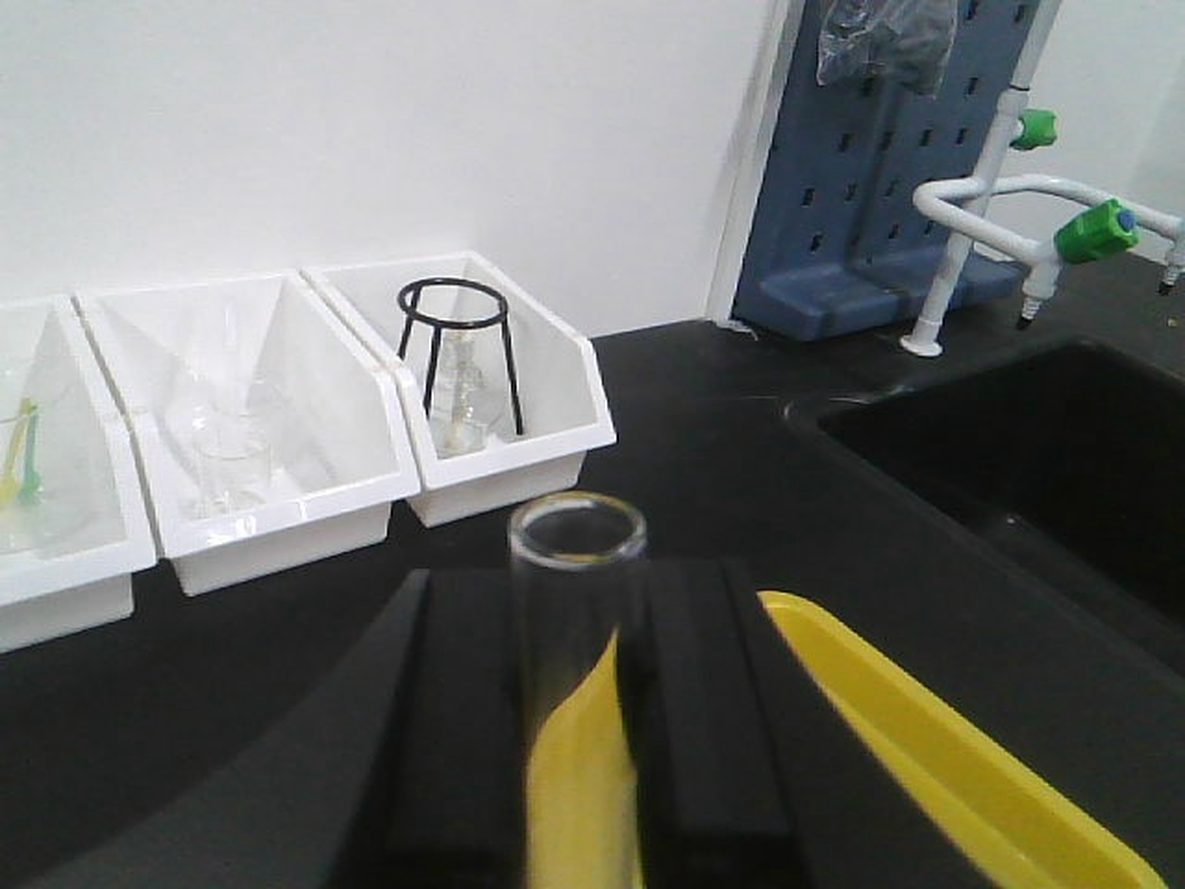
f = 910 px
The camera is 42.0 cm above the countertop.
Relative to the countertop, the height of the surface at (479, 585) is 34.2 cm.
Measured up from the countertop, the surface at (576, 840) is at 33.5 cm.
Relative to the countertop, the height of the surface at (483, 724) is 34.8 cm.
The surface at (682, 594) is 34.5 cm above the countertop.
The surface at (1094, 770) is 0.0 cm above the countertop.
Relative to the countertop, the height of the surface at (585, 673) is 34.3 cm.
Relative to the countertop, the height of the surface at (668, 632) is 34.5 cm.
